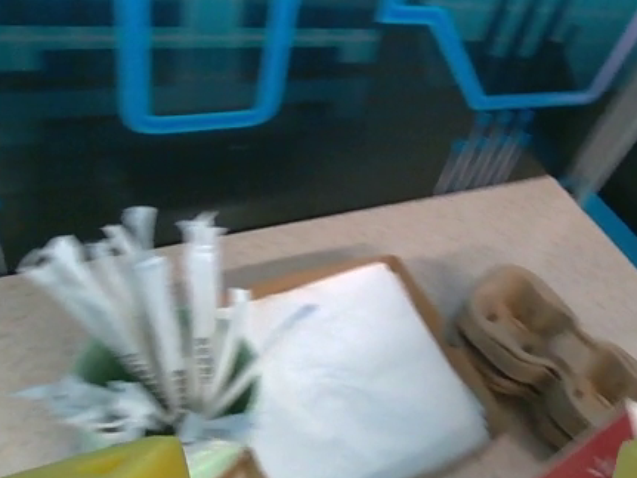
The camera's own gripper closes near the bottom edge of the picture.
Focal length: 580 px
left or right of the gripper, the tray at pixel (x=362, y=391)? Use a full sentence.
The lateral correction needed for the tray at pixel (x=362, y=391) is to the left.
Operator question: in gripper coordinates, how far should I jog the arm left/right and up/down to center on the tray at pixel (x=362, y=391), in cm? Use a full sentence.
The in-plane displacement from the gripper axis to the tray at pixel (x=362, y=391) amounts to 3.3 cm left and 26.8 cm down.
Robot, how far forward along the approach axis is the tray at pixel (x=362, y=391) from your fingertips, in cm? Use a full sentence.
In the gripper's forward direction, the gap from the tips to the tray at pixel (x=362, y=391) measures 33.6 cm.
